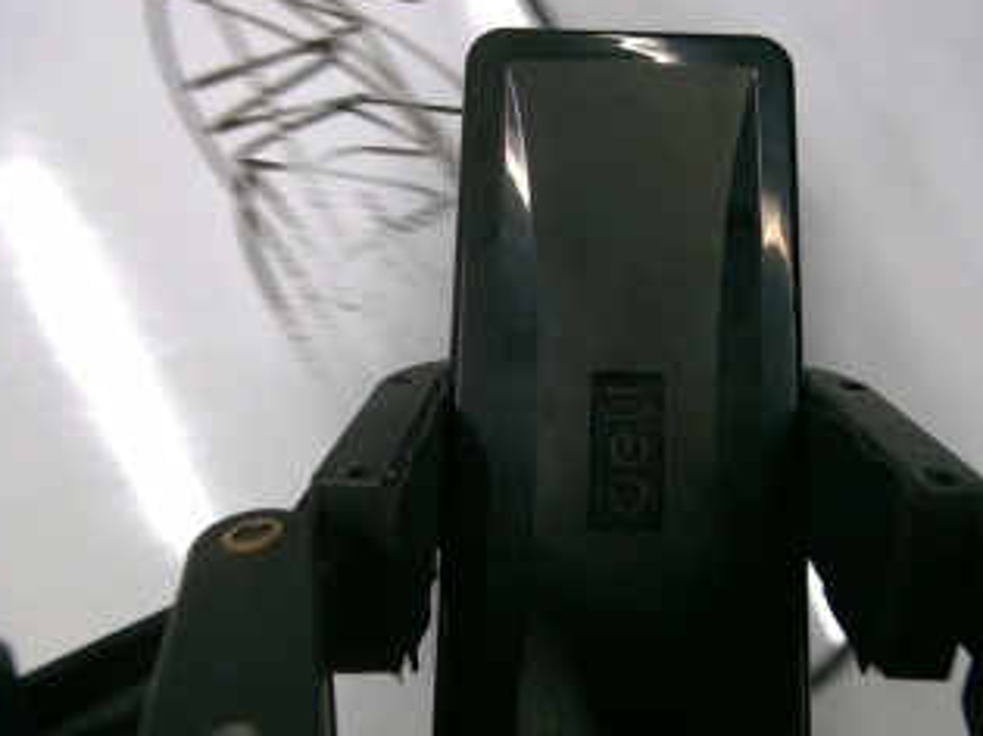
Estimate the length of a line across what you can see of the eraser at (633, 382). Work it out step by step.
Actual size: about 4.0 cm
Opposite edges: (454, 382), (797, 382)
Apparent size = 797 - 454 = 343 px
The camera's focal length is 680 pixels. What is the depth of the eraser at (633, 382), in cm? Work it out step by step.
Depth = focal length * actual size / apparent size = 680 * 4.0 / 343 = 7.9 cm
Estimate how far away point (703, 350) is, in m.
0.078
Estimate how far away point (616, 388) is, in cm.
7.8
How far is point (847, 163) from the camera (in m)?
0.136
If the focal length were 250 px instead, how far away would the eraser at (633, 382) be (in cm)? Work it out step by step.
Depth = focal length * actual size / apparent size = 250 * 4.0 / 343 = 2.9 cm
